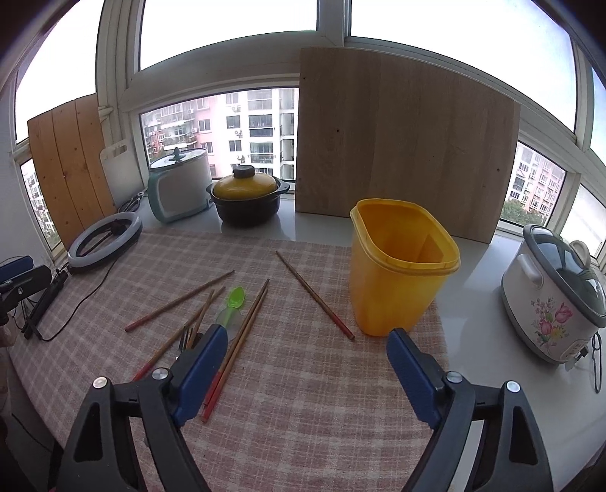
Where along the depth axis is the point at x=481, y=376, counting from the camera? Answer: about 23.7 cm
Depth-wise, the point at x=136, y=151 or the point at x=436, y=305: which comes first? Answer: the point at x=436, y=305
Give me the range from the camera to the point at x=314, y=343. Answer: about 29.8 cm
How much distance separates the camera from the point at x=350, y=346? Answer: about 29.4 cm
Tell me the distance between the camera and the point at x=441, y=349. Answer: about 27.8 cm
